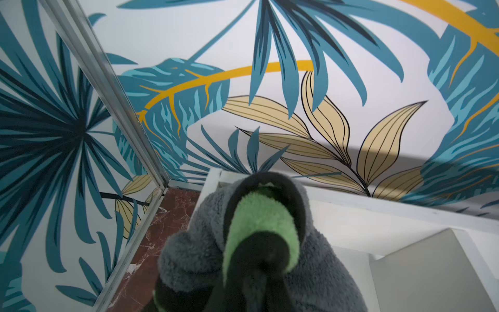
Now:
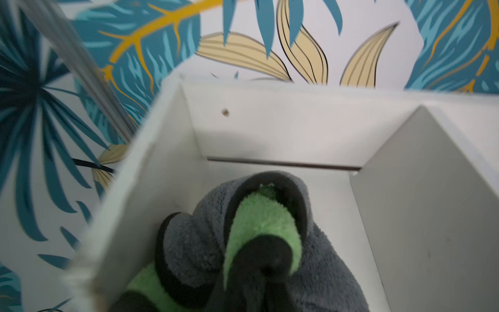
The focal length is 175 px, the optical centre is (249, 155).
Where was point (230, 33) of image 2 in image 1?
[256, 96]
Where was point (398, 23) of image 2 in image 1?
[426, 101]
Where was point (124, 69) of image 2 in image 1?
[156, 115]
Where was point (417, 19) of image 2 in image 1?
[447, 99]
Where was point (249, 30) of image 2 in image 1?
[274, 96]
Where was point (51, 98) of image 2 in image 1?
[91, 141]
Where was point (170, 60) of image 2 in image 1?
[198, 111]
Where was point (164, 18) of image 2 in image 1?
[197, 80]
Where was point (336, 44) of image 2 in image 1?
[360, 113]
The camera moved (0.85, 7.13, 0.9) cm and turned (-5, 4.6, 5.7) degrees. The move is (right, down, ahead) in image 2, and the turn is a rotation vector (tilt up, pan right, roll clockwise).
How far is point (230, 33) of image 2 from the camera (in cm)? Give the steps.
Match in image 1: (256, 96)
Lens distortion: small, but non-square pixels can throw off triangulation
Depth ≈ 31.2 cm
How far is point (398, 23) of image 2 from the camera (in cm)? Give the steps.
Match in image 1: (426, 101)
Lens distortion: small, but non-square pixels can throw off triangulation
Depth ≈ 29.3 cm
